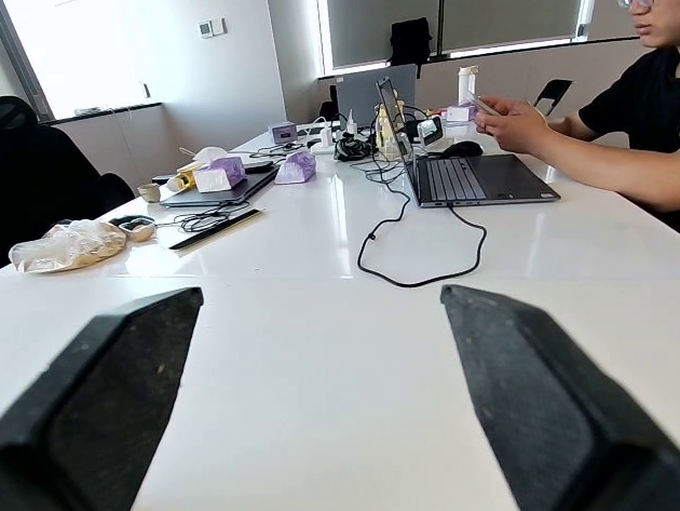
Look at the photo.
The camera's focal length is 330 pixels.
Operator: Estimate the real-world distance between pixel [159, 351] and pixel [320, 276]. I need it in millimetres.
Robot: About 401 millimeters.
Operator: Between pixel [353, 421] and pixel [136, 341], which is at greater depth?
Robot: Pixel [353, 421].
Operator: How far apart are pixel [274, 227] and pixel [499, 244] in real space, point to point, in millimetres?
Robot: About 404 millimeters.
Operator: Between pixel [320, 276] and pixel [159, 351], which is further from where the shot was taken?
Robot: Pixel [320, 276].
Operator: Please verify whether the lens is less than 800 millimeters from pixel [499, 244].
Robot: Yes.
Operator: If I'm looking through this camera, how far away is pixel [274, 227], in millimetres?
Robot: About 659 millimeters.
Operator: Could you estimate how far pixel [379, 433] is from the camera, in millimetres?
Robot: About 257 millimeters.
